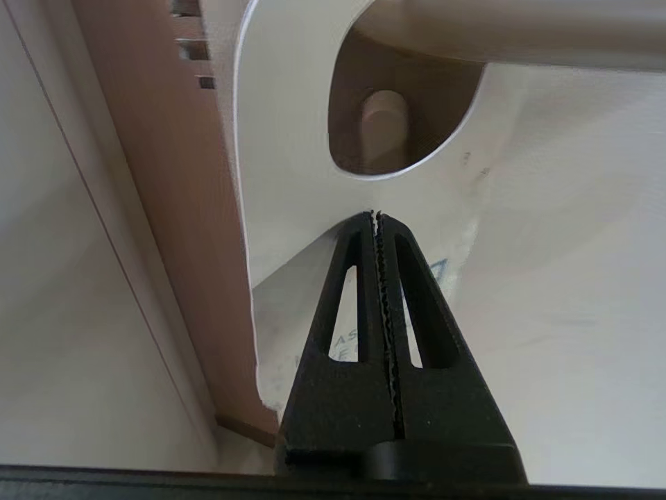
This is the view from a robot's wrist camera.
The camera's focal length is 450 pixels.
What's the camera-distance offset of pixel [219, 409] beyond pixel [145, 260]? Measure in inches.
Answer: about 15.4 inches
Does pixel [612, 316] appear closer to the camera than pixel [636, 216] in this picture? Reply YES or NO.
Answer: NO
Where along the depth axis is pixel [621, 444], counting from the camera? Measure in inches.
Answer: about 11.0 inches
Along the viewing direction, how far away is pixel [654, 237]? Measure in inches.
Answer: about 7.1 inches
What's the as-the-crow-flies distance from pixel [89, 353] to pixel [654, 237]? Measure in inches.
Answer: about 24.4 inches
